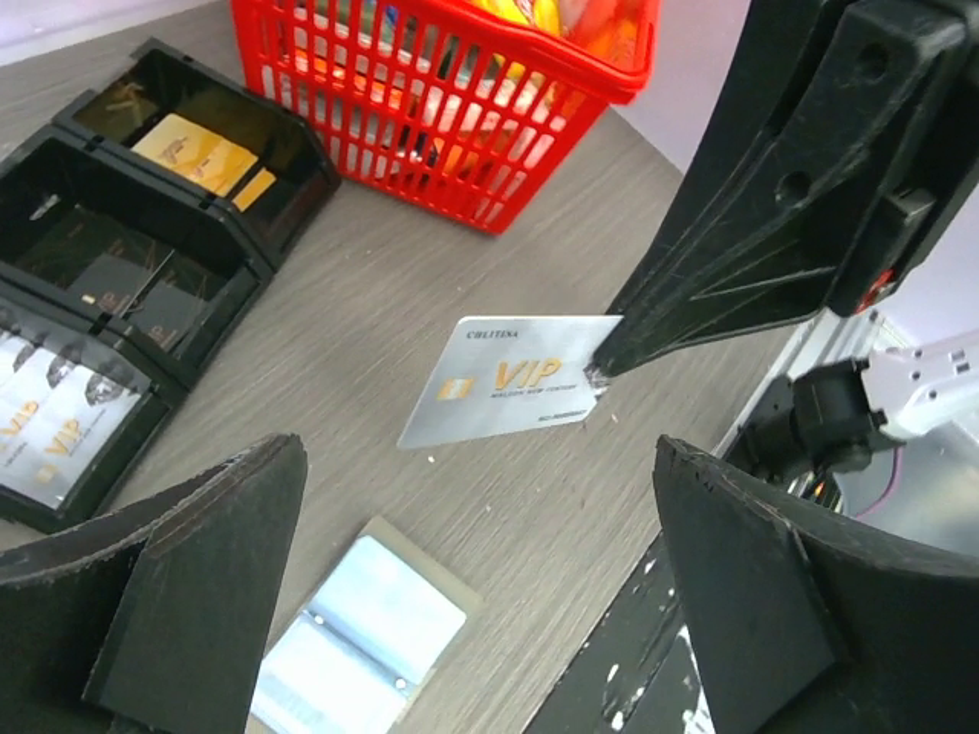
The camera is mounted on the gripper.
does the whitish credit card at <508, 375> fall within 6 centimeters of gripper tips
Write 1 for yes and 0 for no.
1
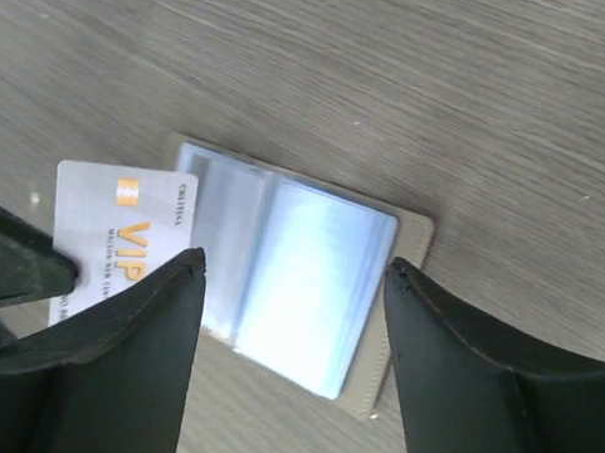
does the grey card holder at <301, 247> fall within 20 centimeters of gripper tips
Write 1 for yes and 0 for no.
1
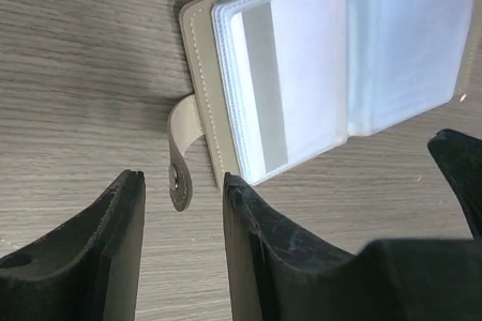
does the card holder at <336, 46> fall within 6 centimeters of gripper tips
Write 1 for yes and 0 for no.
0
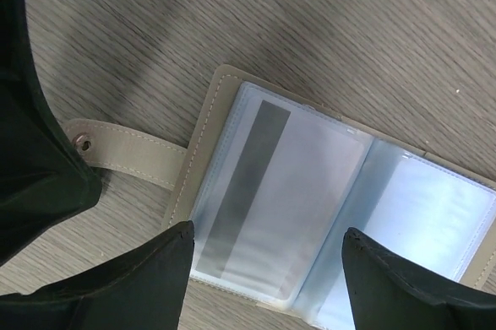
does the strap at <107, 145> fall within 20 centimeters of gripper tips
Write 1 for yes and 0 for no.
1
